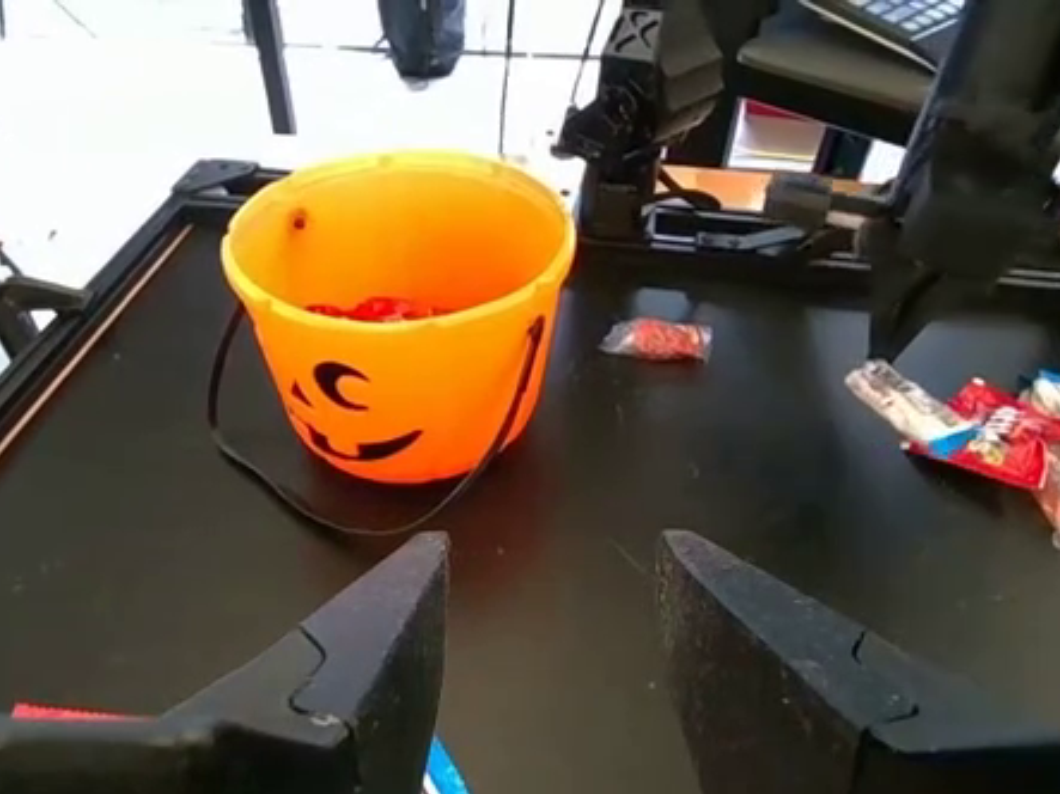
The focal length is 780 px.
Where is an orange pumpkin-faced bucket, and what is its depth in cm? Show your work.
Location: (436, 228)
Endpoints: (398, 154), (398, 481)
Apparent span = 481 − 154 = 327 px
Physical span ≈ 19.3 cm
Distance = focal length × physical span / apparent span = 780 × 19.3 / 327 = 46.0 cm
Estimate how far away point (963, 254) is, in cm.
35.8
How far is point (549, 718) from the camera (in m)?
0.35
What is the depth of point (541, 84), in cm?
291.0
